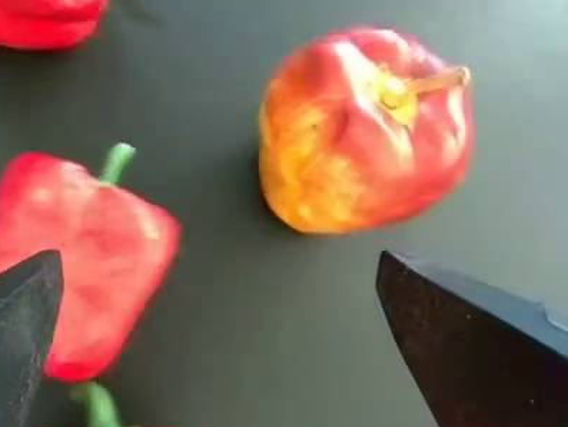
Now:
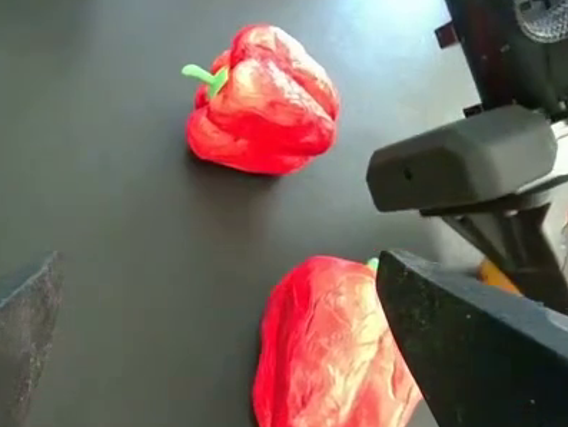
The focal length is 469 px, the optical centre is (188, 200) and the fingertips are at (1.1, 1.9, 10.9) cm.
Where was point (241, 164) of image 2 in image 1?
[7, 40]
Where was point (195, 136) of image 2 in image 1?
out of view
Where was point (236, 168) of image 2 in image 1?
[7, 46]
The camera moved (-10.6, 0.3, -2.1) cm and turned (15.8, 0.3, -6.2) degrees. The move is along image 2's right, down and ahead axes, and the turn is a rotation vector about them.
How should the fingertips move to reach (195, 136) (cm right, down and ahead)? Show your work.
Same point in image 1: out of view, so can't triangulate
Estimated depth ≈ 25.0 cm
Right of the camera = (x - centre x) × depth / focal length = (195 - 188) × 25.0 / 469 = 0.4 cm
Down from the camera = (y - centre y) × depth / focal length = (136 - 200) × 25.0 / 469 = -3.4 cm
Offset = (right, down, depth) - fingertips = (0.4, -3.4, 25.0) - (1.1, 1.9, 10.9) = (-0.7, -5.3, 14.1) cm
Would closing now pinch that exact spot? no
